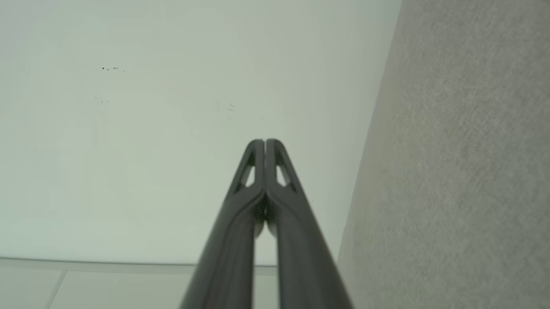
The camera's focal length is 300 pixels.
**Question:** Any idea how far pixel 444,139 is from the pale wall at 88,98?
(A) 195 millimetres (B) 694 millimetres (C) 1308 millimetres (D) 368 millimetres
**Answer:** B

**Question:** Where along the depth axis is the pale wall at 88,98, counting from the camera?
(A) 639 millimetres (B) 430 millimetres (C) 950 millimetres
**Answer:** A

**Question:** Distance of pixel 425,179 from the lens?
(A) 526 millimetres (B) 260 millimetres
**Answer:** B

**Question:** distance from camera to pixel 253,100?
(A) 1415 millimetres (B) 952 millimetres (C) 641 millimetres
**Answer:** C

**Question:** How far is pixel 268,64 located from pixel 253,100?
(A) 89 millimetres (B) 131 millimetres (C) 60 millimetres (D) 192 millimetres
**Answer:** A

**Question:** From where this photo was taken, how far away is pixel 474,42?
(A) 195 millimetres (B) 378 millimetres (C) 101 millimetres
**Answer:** A

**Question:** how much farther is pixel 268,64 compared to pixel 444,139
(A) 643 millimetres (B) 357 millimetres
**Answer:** B

